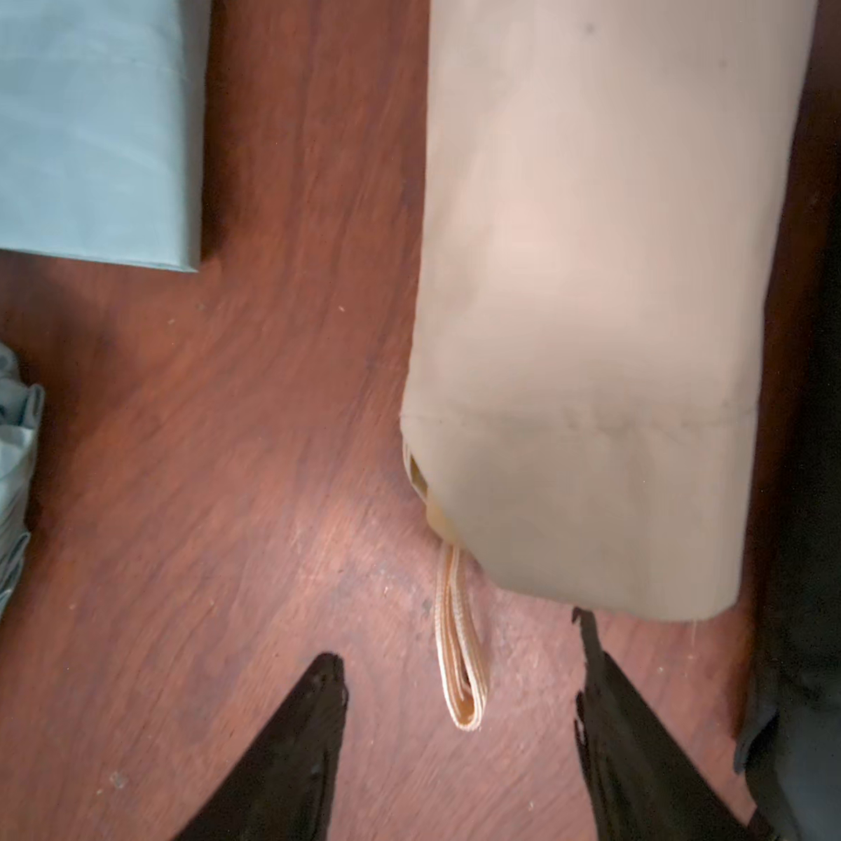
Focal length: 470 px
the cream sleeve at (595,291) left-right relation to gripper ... right
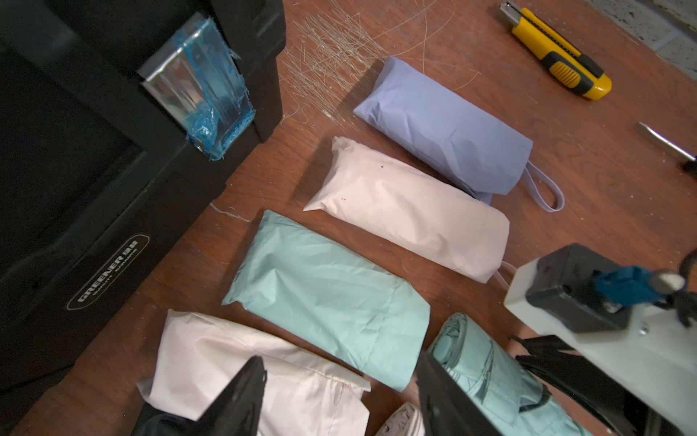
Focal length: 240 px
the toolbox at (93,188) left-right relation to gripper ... left
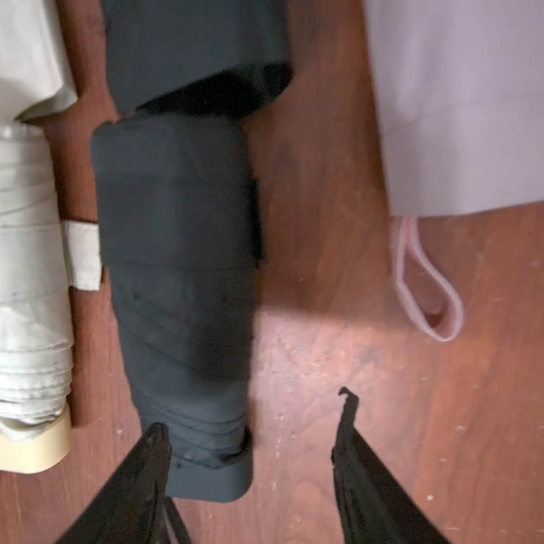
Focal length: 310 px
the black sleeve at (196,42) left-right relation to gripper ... left
